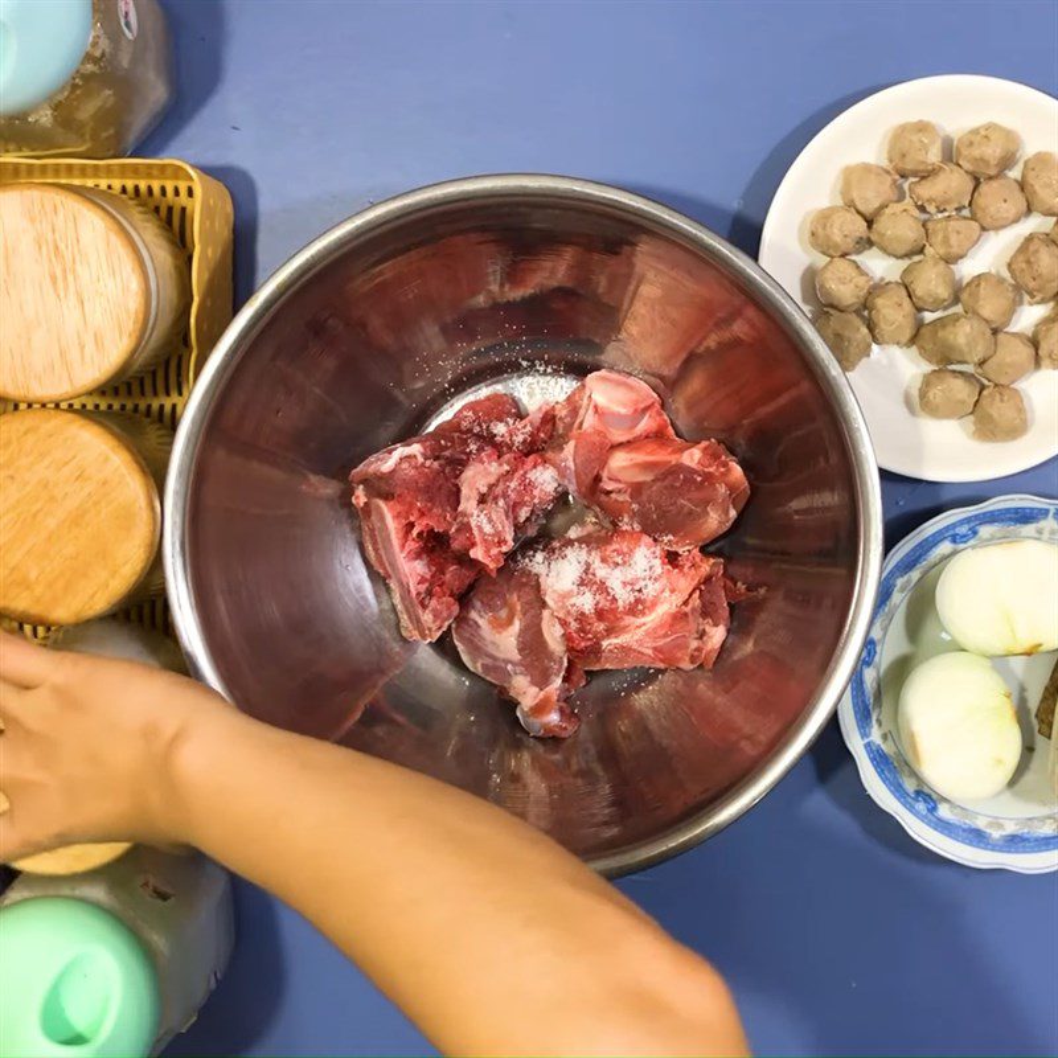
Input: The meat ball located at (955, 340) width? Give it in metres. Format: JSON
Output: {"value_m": 0.023}
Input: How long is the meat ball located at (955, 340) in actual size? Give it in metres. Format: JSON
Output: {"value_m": 0.037}
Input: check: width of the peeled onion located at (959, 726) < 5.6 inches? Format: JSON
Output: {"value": true}
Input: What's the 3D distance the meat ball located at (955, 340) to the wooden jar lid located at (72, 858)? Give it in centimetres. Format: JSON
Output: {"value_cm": 45.4}
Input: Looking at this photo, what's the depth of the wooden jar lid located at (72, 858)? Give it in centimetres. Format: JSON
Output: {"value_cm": 66.6}
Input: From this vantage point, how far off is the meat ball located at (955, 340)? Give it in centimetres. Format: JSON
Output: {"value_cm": 71.5}
